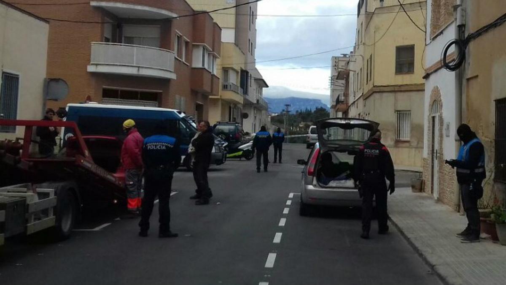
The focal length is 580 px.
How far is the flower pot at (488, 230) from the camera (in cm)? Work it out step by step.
Endpoints: (489, 218), (494, 242)
Physical size: about 39.0 cm
Size in the image = sqrt((494 - 489)^2 + (242 - 218)^2) = 25 px
Depth = focal length * physical size / size in the image = 580 * 39.0 / 25 = 904.8 cm
